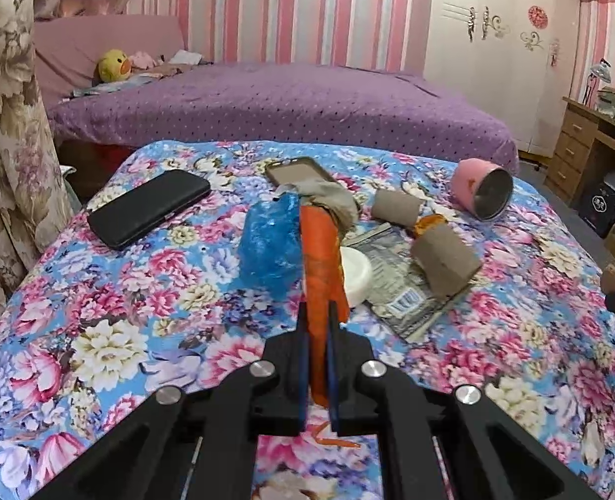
> Depth estimate for the silver wrapper at pixel x=405, y=302, please.
The silver wrapper at pixel x=405, y=302 lies at roughly 24.6 cm from the camera.
> Compute the depth of the black phone at pixel x=148, y=206 in camera coordinates.
The distance between the lens and the black phone at pixel x=148, y=206 is 31.9 cm.
> what is distance of the phone case at pixel x=300, y=172 to the camera
The phone case at pixel x=300, y=172 appears at a camera distance of 41.6 cm.
